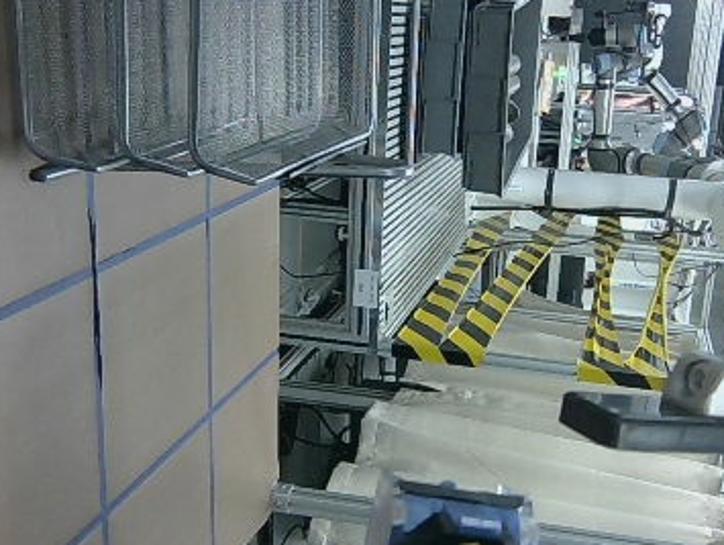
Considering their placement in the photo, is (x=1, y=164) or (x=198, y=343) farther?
(x=198, y=343)

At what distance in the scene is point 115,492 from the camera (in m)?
0.937

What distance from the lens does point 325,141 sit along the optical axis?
2.775ft

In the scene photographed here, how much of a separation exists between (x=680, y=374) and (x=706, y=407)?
1.2cm

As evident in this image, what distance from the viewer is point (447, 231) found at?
8.180ft

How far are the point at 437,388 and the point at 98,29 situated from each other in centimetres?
198.8

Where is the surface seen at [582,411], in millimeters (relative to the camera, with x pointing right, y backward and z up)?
(46, -196, -29)

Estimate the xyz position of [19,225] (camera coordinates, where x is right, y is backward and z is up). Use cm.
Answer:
(-25.9, -73.9, 3.6)

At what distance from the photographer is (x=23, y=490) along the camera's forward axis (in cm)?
78.5

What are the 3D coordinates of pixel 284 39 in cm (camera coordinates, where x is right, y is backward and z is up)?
(-6.6, -82.1, 20.0)

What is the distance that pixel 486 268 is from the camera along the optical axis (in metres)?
2.534

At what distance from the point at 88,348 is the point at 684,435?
733mm

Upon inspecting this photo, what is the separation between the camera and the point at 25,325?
763 millimetres

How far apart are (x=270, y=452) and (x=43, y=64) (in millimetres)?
801

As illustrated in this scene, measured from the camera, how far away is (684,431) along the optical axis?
197 mm

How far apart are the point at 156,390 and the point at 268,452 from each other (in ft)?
1.335

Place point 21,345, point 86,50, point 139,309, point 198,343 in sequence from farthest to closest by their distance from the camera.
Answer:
point 198,343 > point 139,309 > point 21,345 > point 86,50

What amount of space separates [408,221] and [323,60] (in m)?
1.204

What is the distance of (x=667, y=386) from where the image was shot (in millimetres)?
211

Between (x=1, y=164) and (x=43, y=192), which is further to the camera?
(x=43, y=192)

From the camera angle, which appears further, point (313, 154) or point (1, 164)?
point (313, 154)

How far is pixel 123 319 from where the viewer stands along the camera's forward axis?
0.916 meters

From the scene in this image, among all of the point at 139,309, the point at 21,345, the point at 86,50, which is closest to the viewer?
the point at 86,50
